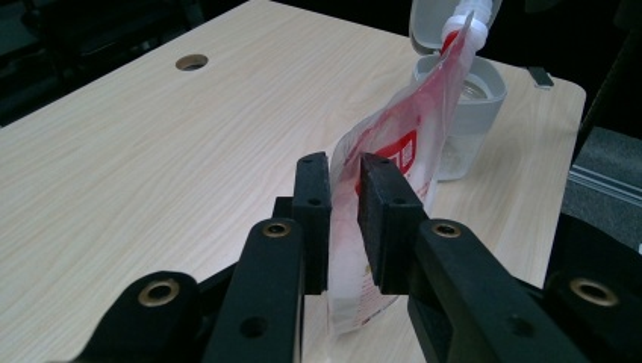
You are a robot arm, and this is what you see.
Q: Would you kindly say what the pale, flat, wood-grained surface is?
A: A tabletop
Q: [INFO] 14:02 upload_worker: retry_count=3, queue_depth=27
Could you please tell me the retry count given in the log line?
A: 3
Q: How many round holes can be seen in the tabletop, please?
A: One
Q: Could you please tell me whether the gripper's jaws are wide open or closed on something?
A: Closed on something
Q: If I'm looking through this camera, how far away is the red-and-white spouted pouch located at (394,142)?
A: approximately 11.5 cm
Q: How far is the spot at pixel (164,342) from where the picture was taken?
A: approximately 4.8 cm
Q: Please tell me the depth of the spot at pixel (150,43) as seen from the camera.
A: approximately 115.5 cm
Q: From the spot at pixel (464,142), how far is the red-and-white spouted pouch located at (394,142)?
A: approximately 21.1 cm
